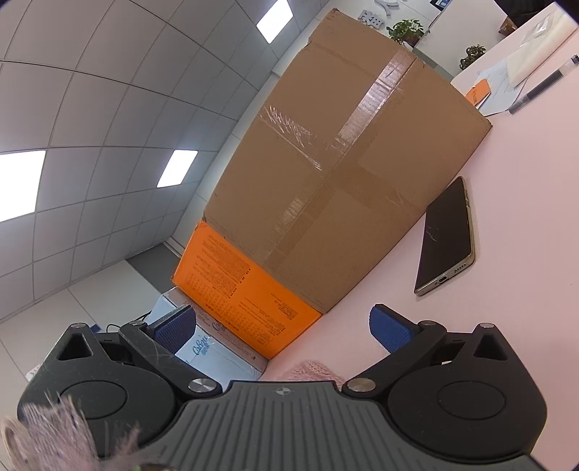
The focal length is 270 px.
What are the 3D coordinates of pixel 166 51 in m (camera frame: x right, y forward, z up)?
(-0.997, 1.768, 1.652)

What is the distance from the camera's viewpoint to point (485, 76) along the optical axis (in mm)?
380

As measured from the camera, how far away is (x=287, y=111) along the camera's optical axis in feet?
1.158

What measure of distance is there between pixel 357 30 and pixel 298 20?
3.957 m

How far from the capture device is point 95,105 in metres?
1.549

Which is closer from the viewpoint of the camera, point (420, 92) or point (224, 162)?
point (420, 92)

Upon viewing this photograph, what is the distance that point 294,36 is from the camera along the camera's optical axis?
3.277 metres

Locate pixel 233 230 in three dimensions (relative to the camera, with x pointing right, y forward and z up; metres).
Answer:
(-0.080, 0.456, 0.019)

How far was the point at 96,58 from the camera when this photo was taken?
4.027 feet

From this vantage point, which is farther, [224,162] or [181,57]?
[224,162]

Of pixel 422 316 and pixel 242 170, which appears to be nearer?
pixel 422 316

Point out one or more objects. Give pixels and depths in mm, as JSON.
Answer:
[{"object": "carton", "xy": [344, 163], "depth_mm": 355}]

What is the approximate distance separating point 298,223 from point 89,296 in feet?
11.071

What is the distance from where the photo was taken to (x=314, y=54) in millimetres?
309

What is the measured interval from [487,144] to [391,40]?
7.36 inches

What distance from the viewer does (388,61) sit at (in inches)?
11.04

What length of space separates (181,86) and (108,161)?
1052mm

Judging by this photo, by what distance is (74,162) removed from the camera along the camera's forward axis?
1723 millimetres
